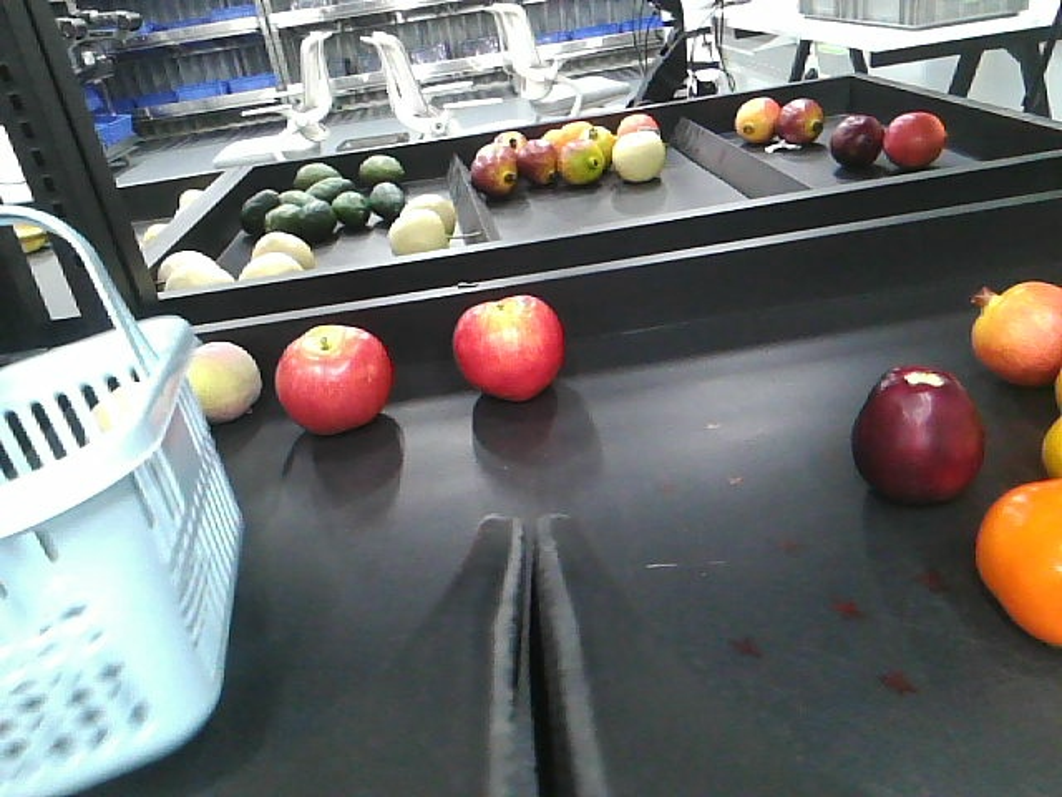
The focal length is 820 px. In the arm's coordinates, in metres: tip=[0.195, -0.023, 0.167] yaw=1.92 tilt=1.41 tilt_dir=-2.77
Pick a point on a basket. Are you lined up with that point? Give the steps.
Basket: at (120, 518)
Where the gripper would land, going straight down: below the image
Offset right in the image ≈ -0.195 m
Offset up in the image ≈ 0.200 m
Image right, in the arm's axes = (cos(yaw), sin(yaw)) = (cos(1.92), sin(1.92)) = (-0.342, 0.940)
Image up, in the arm's axes = (-sin(yaw), cos(yaw)) = (-0.940, -0.342)
Move = offset right × image right + offset up × image up = -0.195 × (-0.342, 0.940) + 0.200 × (-0.940, -0.342) = (-0.121, -0.252) m
Goal = tip + move = (0.195, -0.023) + (-0.121, -0.252) = (0.074, -0.275) m
Distance to move = √((-0.121)² + (-0.252)²) = 0.280 m
Lined up (within 0.02 m)? 0.280 ≥ 0.02, so no
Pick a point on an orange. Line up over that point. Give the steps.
Orange: at (1019, 535)
Where the gripper would land, going straight down: below the image
Offset right in the image ≈ 0.229 m
Offset up in the image ≈ 0.229 m
Image right, in the arm's axes = (cos(yaw), sin(yaw)) = (cos(1.92), sin(1.92)) = (-0.342, 0.940)
Image up, in the arm's axes = (-sin(yaw), cos(yaw)) = (-0.940, -0.342)
Move = offset right × image right + offset up × image up = 0.229 × (-0.342, 0.940) + 0.229 × (-0.940, -0.342) = (-0.294, 0.137) m
Goal = tip + move = (0.195, -0.023) + (-0.294, 0.137) = (-0.099, 0.114) m
Distance to move = √((-0.294)² + 0.137²) = 0.324 m
Lined up before the move (within 0.02 m)? 0.324 ≥ 0.02, so no
